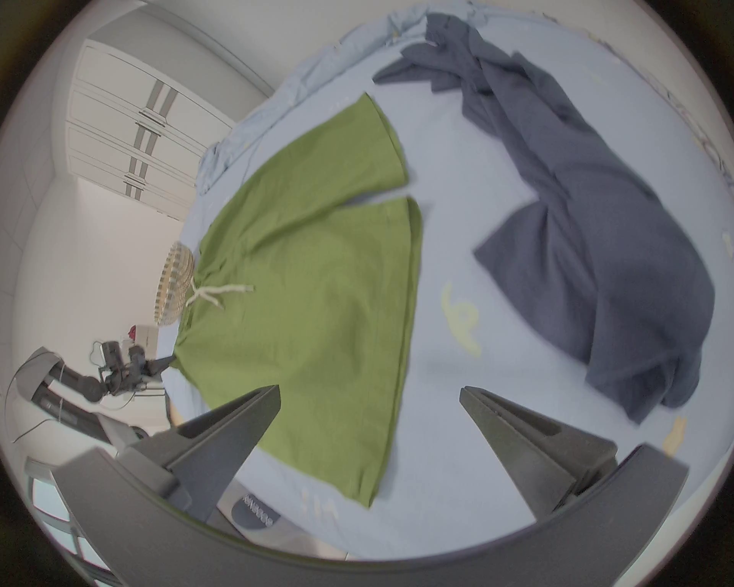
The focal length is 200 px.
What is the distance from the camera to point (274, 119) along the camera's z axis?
1.568 feet

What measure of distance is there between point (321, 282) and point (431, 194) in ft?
0.433

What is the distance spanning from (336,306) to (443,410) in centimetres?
12.0

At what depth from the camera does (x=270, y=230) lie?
0.229 m

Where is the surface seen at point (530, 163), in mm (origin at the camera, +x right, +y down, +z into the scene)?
(129, -102, 110)

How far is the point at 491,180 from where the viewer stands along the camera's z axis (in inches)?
5.36

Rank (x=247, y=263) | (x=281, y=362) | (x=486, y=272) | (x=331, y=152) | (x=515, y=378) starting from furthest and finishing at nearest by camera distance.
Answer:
(x=247, y=263) → (x=331, y=152) → (x=281, y=362) → (x=486, y=272) → (x=515, y=378)

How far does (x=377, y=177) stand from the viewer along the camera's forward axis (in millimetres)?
178

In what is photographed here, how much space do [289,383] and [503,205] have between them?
0.828 feet

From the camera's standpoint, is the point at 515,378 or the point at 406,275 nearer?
the point at 515,378

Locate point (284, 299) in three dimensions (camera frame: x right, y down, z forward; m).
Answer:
(-0.095, 0.006, 0.219)

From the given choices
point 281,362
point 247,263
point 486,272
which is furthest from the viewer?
point 247,263

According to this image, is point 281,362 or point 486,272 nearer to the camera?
point 486,272

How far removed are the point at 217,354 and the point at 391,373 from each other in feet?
0.982

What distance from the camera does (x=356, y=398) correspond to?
0.145m

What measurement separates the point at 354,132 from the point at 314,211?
0.488 ft

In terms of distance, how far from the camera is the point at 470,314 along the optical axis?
125 millimetres

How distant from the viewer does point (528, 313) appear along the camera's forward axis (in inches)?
4.02

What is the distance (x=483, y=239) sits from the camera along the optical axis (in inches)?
5.15

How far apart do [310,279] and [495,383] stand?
18.5 centimetres

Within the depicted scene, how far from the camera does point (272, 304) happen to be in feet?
0.749

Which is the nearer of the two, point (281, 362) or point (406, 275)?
point (406, 275)

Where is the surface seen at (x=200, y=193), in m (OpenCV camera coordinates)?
(-0.835, -0.504, 0.748)
